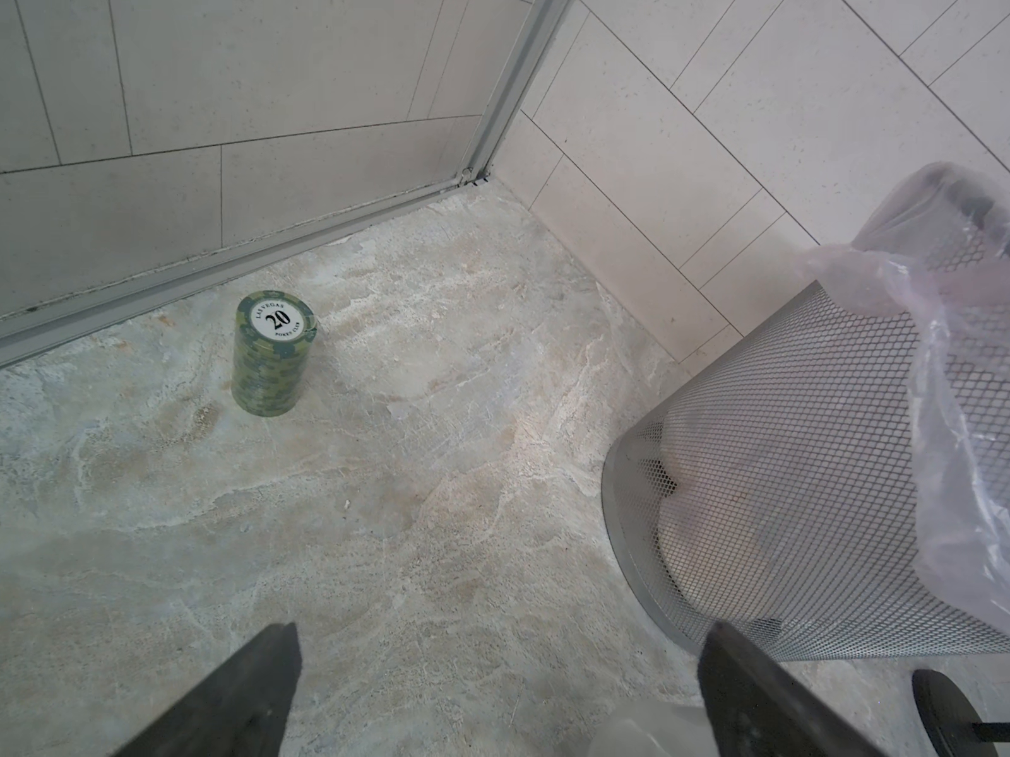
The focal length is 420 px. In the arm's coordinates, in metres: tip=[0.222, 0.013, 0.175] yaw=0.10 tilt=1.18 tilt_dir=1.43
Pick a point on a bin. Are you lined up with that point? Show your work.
Bin: pixel (795, 458)
Spot straight below the gripper: (328, 692)
Offset right in the image: about 0.219 m
Offset up in the image: about 0.110 m
Image right, in the arm's axes = (cos(yaw), sin(yaw)) = (cos(0.10), sin(0.10)) = (0.995, 0.100)
Image up, in the arm's axes = (-sin(yaw), cos(yaw)) = (-0.100, 0.995)
Move = offset right * image right + offset up * image up = 0.219 * (0.995, 0.100) + 0.110 * (-0.100, 0.995) = (0.207, 0.131) m
New position = tip + move = (0.222, 0.013) + (0.207, 0.131) = (0.429, 0.144) m
Length of the move = sqrt(0.207^2 + 0.131^2) = 0.245 m
Lined up (within 0.02 m)? 0.245 >= 0.02, so no
